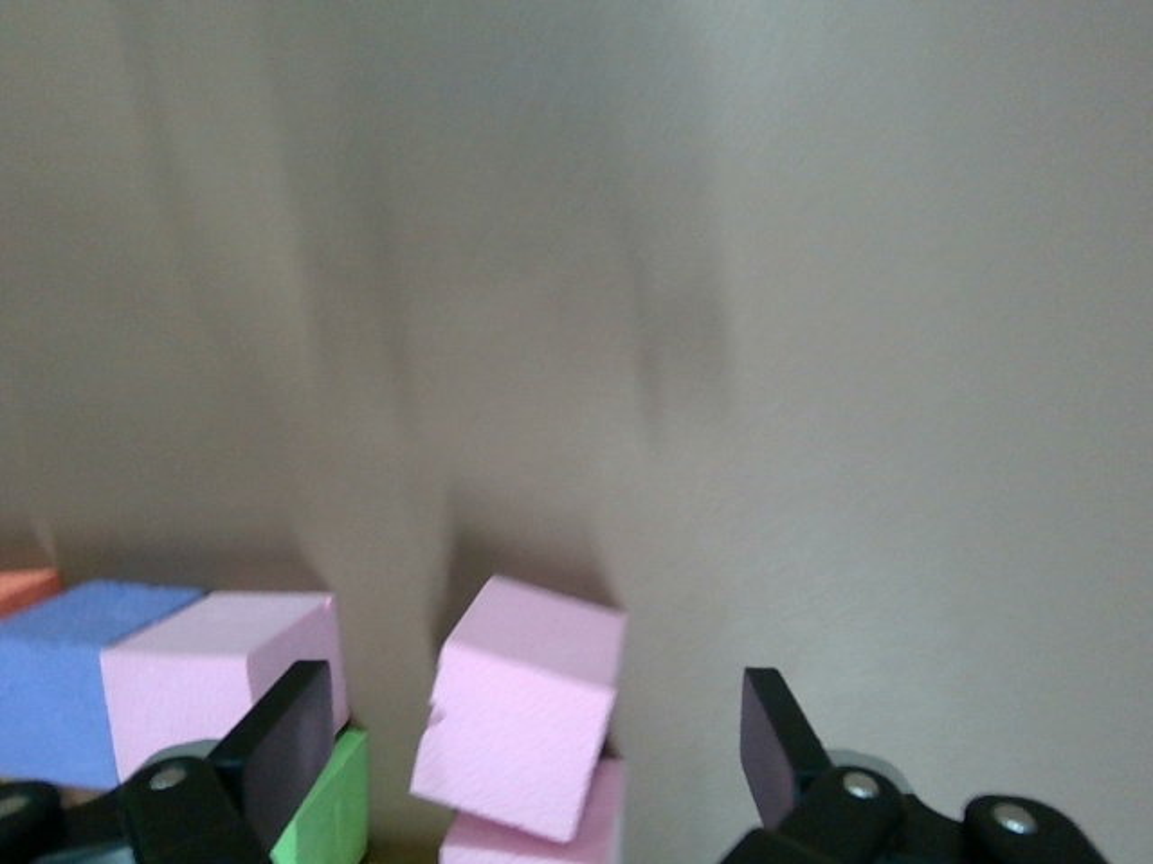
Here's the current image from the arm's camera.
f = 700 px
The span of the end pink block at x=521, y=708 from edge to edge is 2 in.
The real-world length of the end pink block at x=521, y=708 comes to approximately 3 in.
